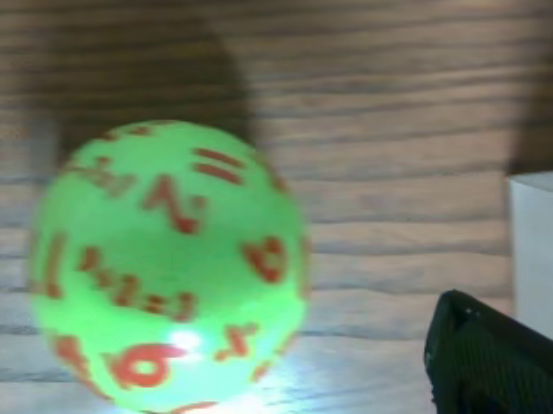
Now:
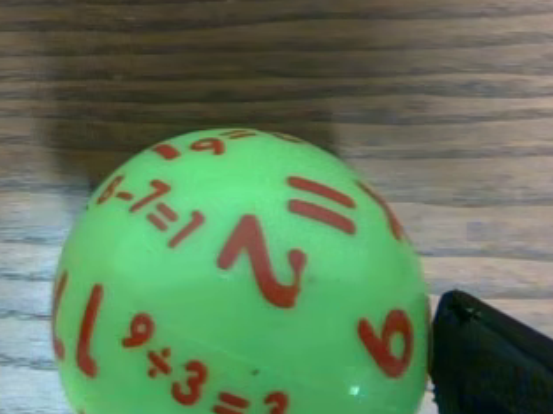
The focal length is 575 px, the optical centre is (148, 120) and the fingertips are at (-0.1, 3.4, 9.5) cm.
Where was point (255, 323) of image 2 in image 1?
[170, 245]
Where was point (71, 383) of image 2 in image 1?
[42, 308]
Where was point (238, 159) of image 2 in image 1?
[161, 138]
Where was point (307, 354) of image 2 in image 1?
[207, 266]
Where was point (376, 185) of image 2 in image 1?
[286, 167]
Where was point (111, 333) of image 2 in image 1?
[71, 263]
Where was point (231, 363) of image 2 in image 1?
[154, 274]
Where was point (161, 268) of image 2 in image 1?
[103, 214]
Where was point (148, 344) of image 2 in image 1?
[96, 266]
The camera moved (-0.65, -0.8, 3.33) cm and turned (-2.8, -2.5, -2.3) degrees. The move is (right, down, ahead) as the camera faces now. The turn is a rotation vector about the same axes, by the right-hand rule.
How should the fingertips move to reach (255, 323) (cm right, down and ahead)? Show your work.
Match in image 1: (170, 245)
Lens distortion: small
Without the rotation = (170, 245) rotated by (2.8, 2.5, 2.3) degrees = (190, 217)
Shift in y = 217 − 323 = -106 px
Pixels from centre = 217 − 120 = 97 px
Depth = (focal length × move down − pixels from centre × move ahead) / shift = (575 × (-0.8) − 97 × 3.33) / (-106) = (-460 − 323.01) / (-106) = -783.01 / (-106) = 7.4 cm
Right of the camera = (x − centre x) × depth / focal length = (255 − 148) × 7.4 / 575 = 1.4 cm
Down from the camera = (y − centre y) × depth / focal length = (323 − 120) × 7.4 / 575 = 2.6 cm
Offset = (right, down, depth) − fingertips = (1.4, 2.6, 7.4) − (-0.1, 3.4, 9.5) = (1.5, -0.8, -2.1) cm
Between the fingers? maybe
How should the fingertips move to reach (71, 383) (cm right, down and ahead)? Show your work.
Match in image 1: (42, 308)
Lens distortion: small
Without the rotation = (42, 308) rotated by (2.8, 2.5, 2.3) degrees = (62, 272)
Shift in y = 272 − 383 = -111 px
Pixels from centre = 272 − 120 = 152 px
Depth = (focal length × move down − pixels from centre × move ahead) / shift = (575 × (-0.8) − 152 × 3.33) / (-111) = (-460 − 506.16) / (-111) = -966.16 / (-111) = 8.7 cm
Right of the camera = (x − centre x) × depth / focal length = (71 − 148) × 8.7 / 575 = -1.2 cm
Down from the camera = (y − centre y) × depth / focal length = (383 − 120) × 8.7 / 575 = 4.0 cm
Offset = (right, down, depth) − fingertips = (-1.2, 4.0, 8.7) − (-0.1, 3.4, 9.5) = (-1.1, 0.6, -0.8) cm
Between the fingers? yes
